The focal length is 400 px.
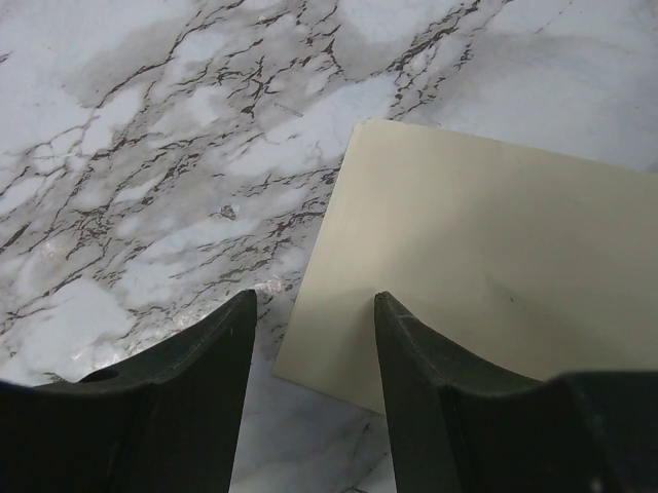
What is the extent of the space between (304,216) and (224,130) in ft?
0.158

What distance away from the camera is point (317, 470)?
14.8cm

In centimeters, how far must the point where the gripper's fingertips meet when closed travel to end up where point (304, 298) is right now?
0.7

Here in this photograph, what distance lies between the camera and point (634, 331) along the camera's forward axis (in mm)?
149

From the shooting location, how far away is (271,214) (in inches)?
6.24

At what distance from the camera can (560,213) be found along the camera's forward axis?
15.5 centimetres

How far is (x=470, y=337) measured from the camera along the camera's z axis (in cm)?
15.1

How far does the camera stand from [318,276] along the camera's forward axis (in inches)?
6.12

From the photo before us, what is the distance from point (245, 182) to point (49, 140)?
8.4 centimetres

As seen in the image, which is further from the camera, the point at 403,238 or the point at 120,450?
the point at 403,238

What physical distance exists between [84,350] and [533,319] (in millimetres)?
172

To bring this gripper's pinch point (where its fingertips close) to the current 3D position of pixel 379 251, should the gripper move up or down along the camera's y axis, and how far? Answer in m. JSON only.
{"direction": "up", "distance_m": 0.019}

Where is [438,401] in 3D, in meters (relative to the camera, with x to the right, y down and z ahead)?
(0.016, 0.023, 0.061)

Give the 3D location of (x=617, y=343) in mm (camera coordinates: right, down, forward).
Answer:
(107, 34, 149)

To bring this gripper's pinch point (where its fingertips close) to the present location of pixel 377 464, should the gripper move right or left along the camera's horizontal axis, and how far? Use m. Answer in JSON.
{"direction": "right", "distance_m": 0.023}

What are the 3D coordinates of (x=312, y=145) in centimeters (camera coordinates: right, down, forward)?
(-0.8, -4.3, 16.1)

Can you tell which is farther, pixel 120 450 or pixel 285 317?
pixel 285 317

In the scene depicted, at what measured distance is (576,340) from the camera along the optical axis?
0.491 ft

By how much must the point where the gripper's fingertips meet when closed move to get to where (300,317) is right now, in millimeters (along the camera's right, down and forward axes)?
(-5, 7, 5)

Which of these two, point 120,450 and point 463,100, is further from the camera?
point 463,100

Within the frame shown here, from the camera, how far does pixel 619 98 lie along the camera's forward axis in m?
0.161

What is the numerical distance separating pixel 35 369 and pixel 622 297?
22.6 cm

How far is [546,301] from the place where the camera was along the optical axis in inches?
5.96

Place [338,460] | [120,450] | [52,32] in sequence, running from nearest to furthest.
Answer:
[120,450] → [338,460] → [52,32]

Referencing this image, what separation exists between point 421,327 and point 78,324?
0.432 ft

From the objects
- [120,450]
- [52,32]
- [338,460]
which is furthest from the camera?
[52,32]
